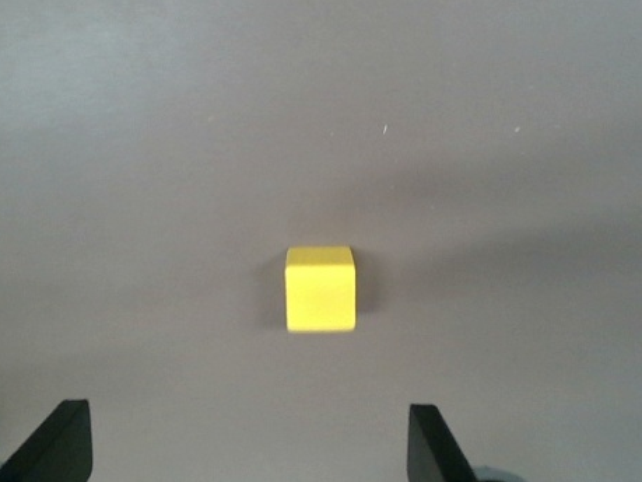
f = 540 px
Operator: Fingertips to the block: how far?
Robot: roughly 8.7in
